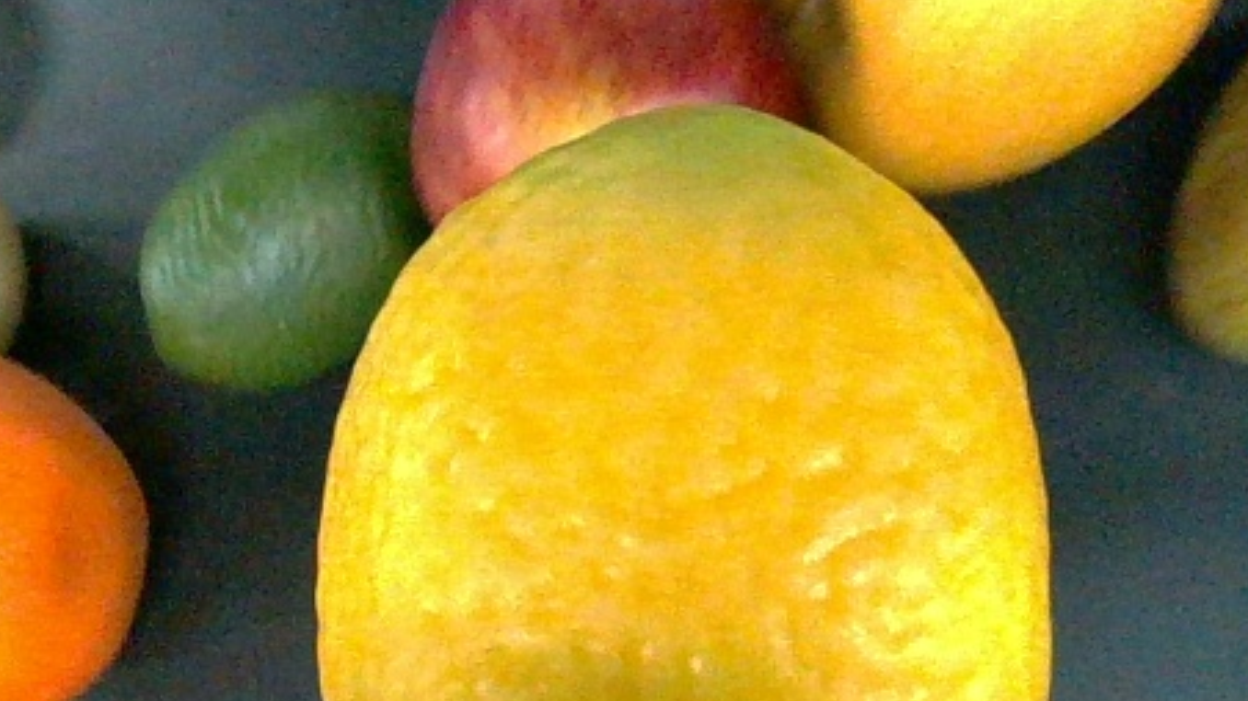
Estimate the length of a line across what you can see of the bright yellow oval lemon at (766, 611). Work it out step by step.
Physical size ~ 4.9 cm
Edge pixels: (318, 611), (1047, 611)
Size in pixels = 1047 - 318 = 729 px
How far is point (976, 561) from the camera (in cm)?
6.7
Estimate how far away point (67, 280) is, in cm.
30.8
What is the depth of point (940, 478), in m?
0.066
